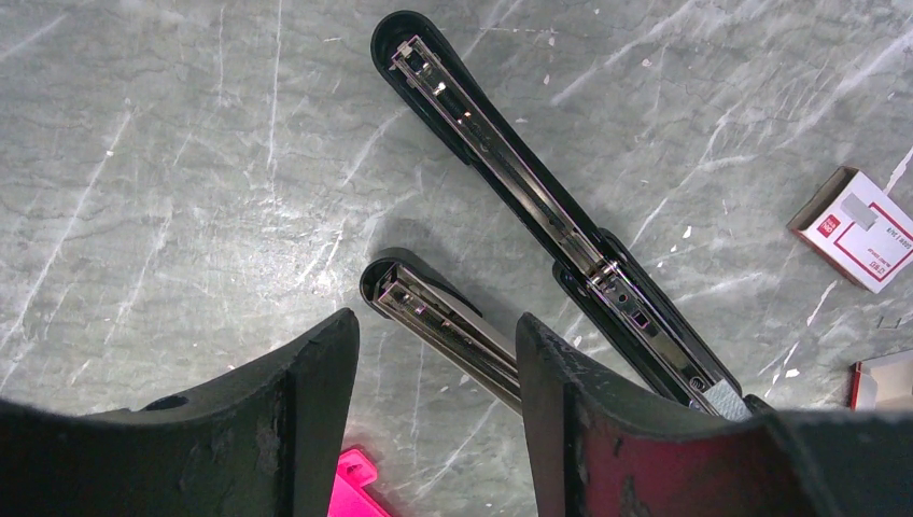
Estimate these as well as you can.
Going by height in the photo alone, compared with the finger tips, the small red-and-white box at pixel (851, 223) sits higher.
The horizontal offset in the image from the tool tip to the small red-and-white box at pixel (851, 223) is 21 cm right.
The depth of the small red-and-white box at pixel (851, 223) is 24 cm.
